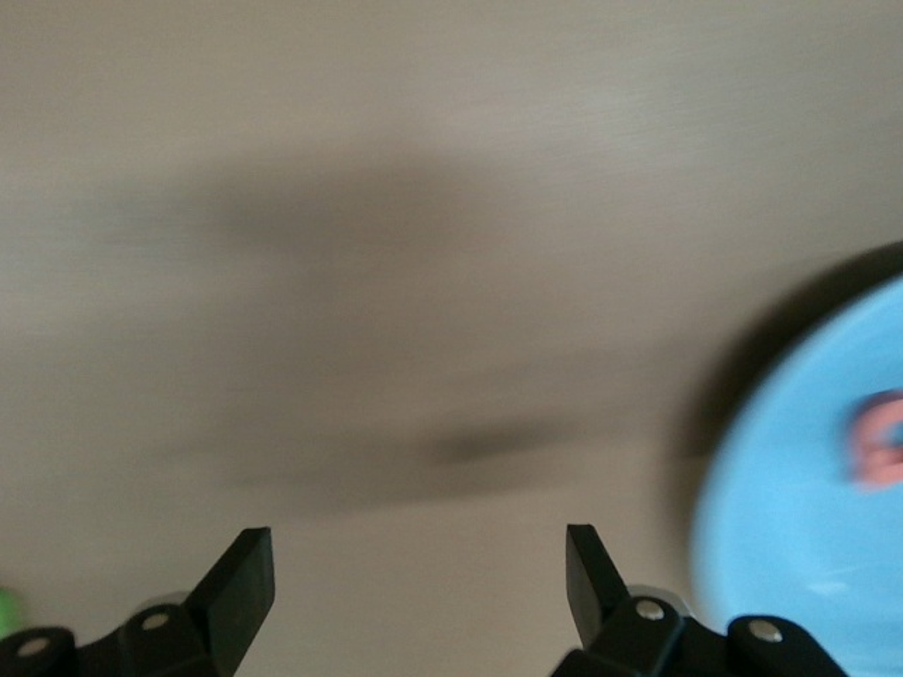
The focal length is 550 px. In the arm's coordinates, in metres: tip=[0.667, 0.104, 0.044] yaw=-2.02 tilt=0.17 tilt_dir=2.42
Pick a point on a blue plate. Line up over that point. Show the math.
Blue plate: pixel (797, 509)
Going straight down, the gripper lands at: (431, 461)
Error right in the picture ~ 0.141 m
Error up in the picture ~ -0.018 m
Picture right, in the arm's axes = (cos(yaw), sin(yaw)) = (cos(-2.02), sin(-2.02)) = (-0.434, -0.901)
Picture up, in the arm's axes = (-sin(yaw), cos(yaw)) = (0.901, -0.434)
Move = error right * picture right + error up * picture up = 0.141 * (-0.434, -0.901) + (-0.018) * (0.901, -0.434) = (-0.077, -0.119) m
New position = tip + move = (0.667, 0.104) + (-0.077, -0.119) = (0.590, -0.015) m
Length of the move = sqrt((-0.077)**2 + (-0.119)**2) = 0.142 m
Lined up before moving (within 0.02 m)? 0.142 >= 0.02, so no
